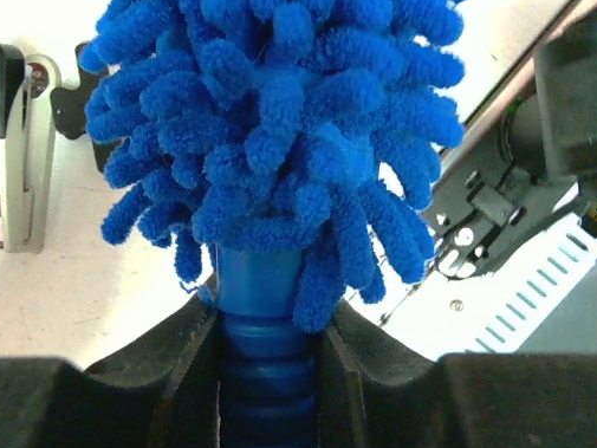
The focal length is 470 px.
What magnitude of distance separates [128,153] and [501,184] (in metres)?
0.289

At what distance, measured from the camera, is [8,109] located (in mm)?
304

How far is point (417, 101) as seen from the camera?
10.2 centimetres

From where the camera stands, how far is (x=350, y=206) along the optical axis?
9.9 cm

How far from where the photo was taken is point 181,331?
0.306 ft

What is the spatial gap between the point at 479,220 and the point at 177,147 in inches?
11.10

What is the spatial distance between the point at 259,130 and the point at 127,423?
0.199ft

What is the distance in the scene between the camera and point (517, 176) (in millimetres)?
330

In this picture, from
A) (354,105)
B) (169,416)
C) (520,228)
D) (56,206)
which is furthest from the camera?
(56,206)

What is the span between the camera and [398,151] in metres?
0.107

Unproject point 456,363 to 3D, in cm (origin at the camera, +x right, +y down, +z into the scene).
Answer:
(1.4, 1.2, 4.0)

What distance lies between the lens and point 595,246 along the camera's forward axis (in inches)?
13.29

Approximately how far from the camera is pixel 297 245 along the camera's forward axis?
0.100 metres

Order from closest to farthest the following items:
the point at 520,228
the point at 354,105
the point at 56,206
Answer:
1. the point at 354,105
2. the point at 520,228
3. the point at 56,206

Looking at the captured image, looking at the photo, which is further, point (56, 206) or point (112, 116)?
point (56, 206)

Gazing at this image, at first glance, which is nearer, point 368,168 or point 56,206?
point 368,168

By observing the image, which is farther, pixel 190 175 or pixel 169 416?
pixel 190 175

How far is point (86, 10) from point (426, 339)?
35.9 cm

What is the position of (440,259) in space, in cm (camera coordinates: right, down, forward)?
(10.1, 2.5, 33.7)

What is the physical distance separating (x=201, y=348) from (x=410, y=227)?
0.054m

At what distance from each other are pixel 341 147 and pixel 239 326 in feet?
0.153

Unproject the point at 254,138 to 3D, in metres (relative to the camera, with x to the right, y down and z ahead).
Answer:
(-0.009, -0.017, 0.092)

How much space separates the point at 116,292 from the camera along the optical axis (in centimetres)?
35.1
